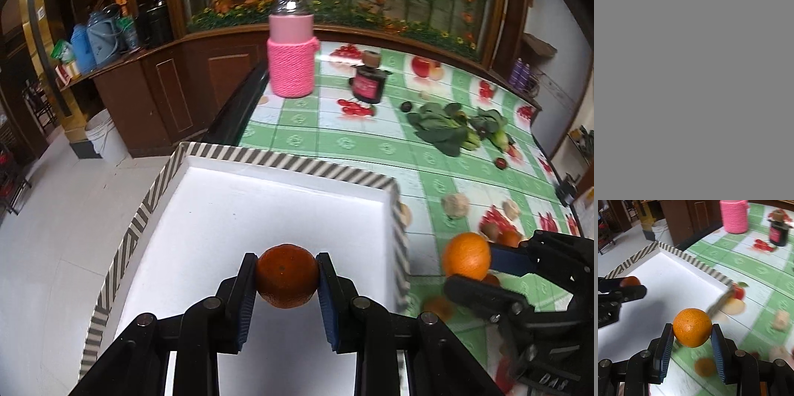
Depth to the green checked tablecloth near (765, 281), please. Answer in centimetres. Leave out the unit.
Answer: 23.9
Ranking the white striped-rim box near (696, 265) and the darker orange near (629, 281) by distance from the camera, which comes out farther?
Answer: white striped-rim box
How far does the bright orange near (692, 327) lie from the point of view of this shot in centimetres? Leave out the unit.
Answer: 12.0
